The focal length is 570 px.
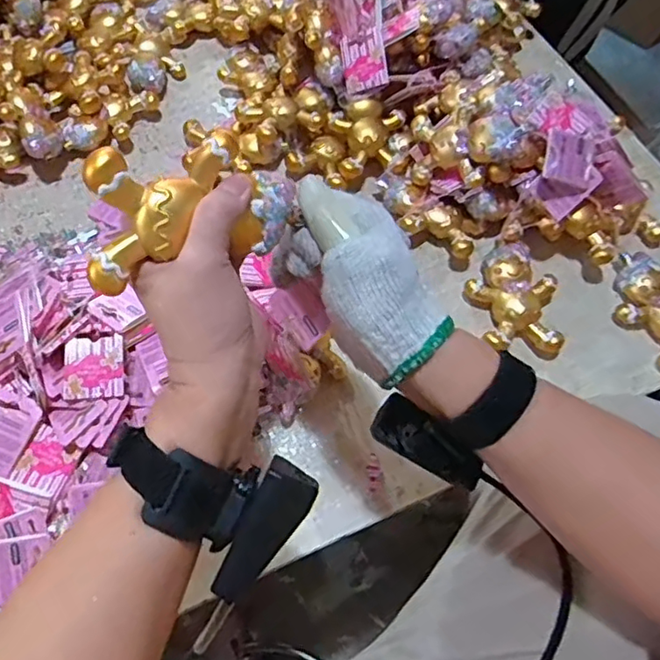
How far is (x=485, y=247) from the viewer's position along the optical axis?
1.983 feet

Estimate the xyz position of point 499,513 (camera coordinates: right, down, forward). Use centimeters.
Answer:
(11.5, 12.4, 43.0)

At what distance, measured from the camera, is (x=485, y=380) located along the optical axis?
31.9cm

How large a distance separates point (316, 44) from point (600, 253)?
35.1cm

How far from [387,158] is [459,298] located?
16.4 cm

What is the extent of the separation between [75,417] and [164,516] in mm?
219

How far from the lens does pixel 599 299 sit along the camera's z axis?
2.001 ft

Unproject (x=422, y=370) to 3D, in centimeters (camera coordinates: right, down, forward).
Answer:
(4.9, 2.0, 32.1)

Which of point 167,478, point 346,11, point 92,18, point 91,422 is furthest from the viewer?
point 92,18

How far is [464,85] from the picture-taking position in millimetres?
582

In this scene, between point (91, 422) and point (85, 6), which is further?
point (85, 6)

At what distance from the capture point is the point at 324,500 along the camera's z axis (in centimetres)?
49.3

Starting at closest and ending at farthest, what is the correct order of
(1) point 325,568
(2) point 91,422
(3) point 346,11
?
(2) point 91,422 → (3) point 346,11 → (1) point 325,568

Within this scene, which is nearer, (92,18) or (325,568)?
(92,18)

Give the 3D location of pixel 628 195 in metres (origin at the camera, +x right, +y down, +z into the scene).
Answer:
(0.285, -0.134, 0.570)

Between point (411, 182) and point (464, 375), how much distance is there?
331mm

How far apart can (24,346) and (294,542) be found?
26.8 centimetres

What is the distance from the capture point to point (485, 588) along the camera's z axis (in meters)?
0.423

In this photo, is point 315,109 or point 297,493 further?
point 315,109

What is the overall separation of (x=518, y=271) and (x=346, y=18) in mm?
312

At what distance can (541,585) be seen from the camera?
395mm

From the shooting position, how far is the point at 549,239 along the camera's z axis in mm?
621

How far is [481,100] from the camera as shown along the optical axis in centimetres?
56.1
